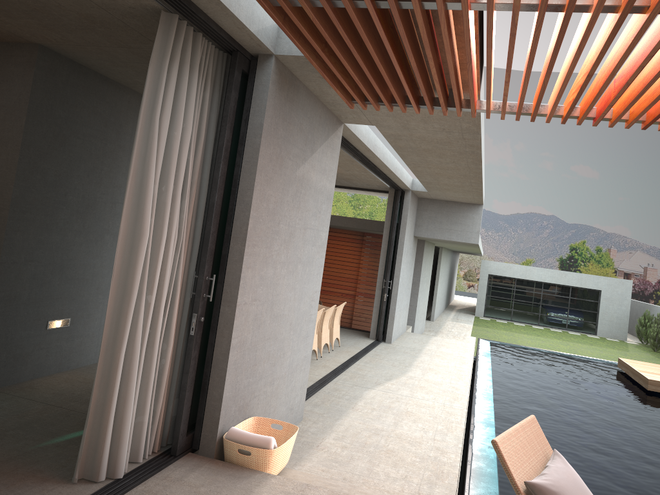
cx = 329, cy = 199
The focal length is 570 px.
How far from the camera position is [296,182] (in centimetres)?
509

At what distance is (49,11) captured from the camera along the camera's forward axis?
4015 mm

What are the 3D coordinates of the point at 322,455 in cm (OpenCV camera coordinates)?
(-7, 234, 521)

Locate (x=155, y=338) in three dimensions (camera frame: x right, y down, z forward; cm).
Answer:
(-116, 92, 378)

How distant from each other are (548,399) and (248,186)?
6.91m

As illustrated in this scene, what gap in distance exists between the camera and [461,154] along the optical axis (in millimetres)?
7261

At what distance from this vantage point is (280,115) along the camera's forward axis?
452cm

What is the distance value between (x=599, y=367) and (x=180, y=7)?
1252 cm

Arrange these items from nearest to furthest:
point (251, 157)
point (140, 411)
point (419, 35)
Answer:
1. point (419, 35)
2. point (140, 411)
3. point (251, 157)

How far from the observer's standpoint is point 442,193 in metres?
11.9

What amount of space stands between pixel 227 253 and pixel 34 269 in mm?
2096

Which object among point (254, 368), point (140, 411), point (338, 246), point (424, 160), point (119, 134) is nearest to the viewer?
point (140, 411)

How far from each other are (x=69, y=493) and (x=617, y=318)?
27.7 metres

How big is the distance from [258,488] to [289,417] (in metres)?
2.00

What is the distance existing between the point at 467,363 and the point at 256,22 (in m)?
8.84

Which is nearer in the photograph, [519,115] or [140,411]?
[140,411]

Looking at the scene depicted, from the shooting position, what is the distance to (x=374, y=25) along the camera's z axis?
129 inches

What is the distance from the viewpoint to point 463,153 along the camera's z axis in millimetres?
7155

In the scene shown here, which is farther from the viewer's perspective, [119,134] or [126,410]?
[119,134]

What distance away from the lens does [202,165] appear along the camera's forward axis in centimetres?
423

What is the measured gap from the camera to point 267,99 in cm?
425

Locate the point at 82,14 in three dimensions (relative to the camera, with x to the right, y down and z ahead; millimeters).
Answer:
(-1729, -1292, 3975)

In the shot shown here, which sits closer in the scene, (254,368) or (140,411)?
(140,411)
